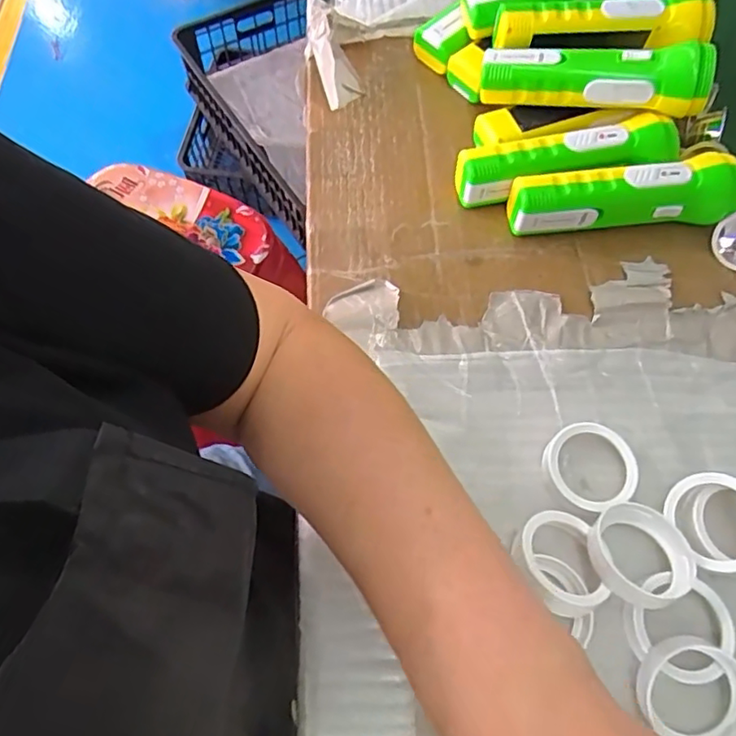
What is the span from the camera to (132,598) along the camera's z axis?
6.47 inches

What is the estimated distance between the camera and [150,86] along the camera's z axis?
4.626 ft

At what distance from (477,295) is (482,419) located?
0.090m

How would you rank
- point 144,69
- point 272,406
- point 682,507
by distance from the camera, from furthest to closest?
point 144,69, point 682,507, point 272,406

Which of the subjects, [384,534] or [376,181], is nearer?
[384,534]

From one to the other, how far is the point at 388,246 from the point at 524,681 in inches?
11.72

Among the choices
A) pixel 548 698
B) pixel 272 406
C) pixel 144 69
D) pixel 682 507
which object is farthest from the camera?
pixel 144 69

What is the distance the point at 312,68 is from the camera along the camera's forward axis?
1.537 feet

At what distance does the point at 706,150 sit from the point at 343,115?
10.43 inches

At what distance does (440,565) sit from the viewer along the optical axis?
219 millimetres

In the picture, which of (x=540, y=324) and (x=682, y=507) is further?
(x=540, y=324)

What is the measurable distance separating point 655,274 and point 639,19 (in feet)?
0.569

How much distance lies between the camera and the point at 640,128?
0.394m

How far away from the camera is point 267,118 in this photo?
112.7cm

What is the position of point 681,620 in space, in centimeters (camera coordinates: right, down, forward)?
(16.8, 13.3, 32.5)

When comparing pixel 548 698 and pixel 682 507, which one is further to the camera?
pixel 682 507

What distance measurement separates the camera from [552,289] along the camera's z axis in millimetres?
407

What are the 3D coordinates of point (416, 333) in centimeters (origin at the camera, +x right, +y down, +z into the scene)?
(3.3, -2.4, 39.6)

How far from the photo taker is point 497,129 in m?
0.419

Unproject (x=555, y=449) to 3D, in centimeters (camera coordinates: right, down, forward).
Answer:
(11.1, 4.7, 35.4)

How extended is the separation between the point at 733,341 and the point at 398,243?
0.764 feet

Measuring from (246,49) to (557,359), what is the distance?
1.014m

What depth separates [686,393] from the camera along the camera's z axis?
1.224 ft
